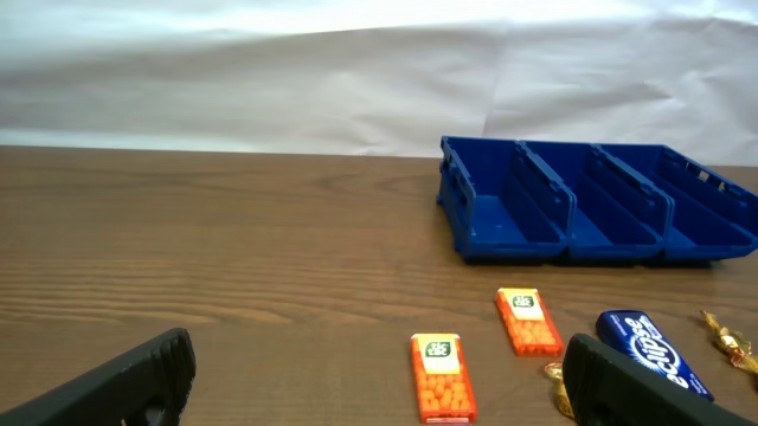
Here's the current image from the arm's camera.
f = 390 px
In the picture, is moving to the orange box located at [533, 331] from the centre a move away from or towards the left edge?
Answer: away from
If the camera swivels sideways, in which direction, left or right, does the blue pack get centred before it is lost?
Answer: right
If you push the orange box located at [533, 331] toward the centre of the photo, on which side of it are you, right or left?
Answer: right
